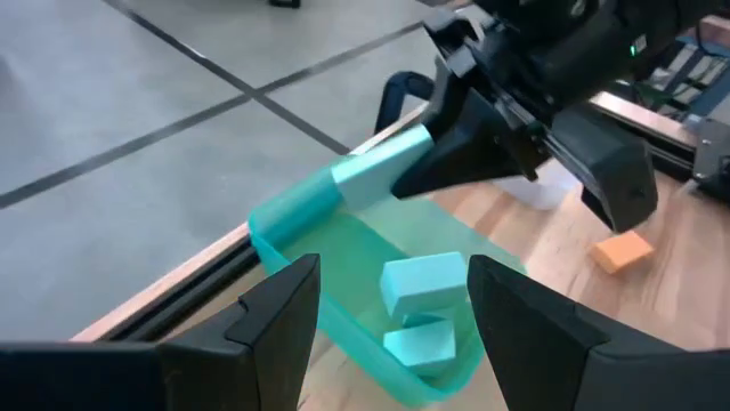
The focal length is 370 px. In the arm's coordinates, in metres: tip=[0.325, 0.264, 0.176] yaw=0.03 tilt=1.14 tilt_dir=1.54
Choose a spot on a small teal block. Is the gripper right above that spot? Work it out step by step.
Small teal block: at (422, 346)
Where the gripper would land: below the image
Offset right in the image ≈ 0.049 m
Offset up in the image ≈ 0.054 m
Image right, in the arm's axes = (cos(yaw), sin(yaw)) = (cos(0.03), sin(0.03)) = (1.000, 0.030)
Image up, in the arm's axes = (-sin(yaw), cos(yaw)) = (-0.030, 1.000)
Move = offset right · image right + offset up · image up = 0.049 · (1.000, 0.030) + 0.054 · (-0.030, 1.000) = (0.047, 0.055) m
Target = tip + move = (0.325, 0.264) + (0.047, 0.055) = (0.372, 0.319) m
Distance to move = √(0.047² + 0.055²) = 0.072 m
Lined up (within 0.02 m)? 0.072 ≥ 0.02, so no
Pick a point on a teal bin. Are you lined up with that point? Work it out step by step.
Teal bin: at (305, 223)
Where the gripper would land: below the image
Offset right in the image ≈ -0.048 m
Offset up in the image ≈ 0.166 m
Image right, in the arm's axes = (cos(yaw), sin(yaw)) = (cos(0.03), sin(0.03)) = (1.000, 0.030)
Image up, in the arm's axes = (-sin(yaw), cos(yaw)) = (-0.030, 1.000)
Move = offset right · image right + offset up · image up = -0.048 · (1.000, 0.030) + 0.166 · (-0.030, 1.000) = (-0.053, 0.165) m
Target = tip + move = (0.325, 0.264) + (-0.053, 0.165) = (0.272, 0.429) m
Distance to move = √((-0.053)² + 0.165²) = 0.173 m
Lined up (within 0.02 m)? 0.173 ≥ 0.02, so no
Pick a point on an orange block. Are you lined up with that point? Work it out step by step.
Orange block: at (622, 250)
Where the gripper would land: below the image
Offset right in the image ≈ 0.269 m
Offset up in the image ≈ 0.169 m
Image right, in the arm's axes = (cos(yaw), sin(yaw)) = (cos(0.03), sin(0.03)) = (1.000, 0.030)
Image up, in the arm's axes = (-sin(yaw), cos(yaw)) = (-0.030, 1.000)
Move = offset right · image right + offset up · image up = 0.269 · (1.000, 0.030) + 0.169 · (-0.030, 1.000) = (0.264, 0.177) m
Target = tip + move = (0.325, 0.264) + (0.264, 0.177) = (0.589, 0.441) m
Distance to move = √(0.264² + 0.177²) = 0.318 m
Lined up (within 0.02 m)? 0.318 ≥ 0.02, so no
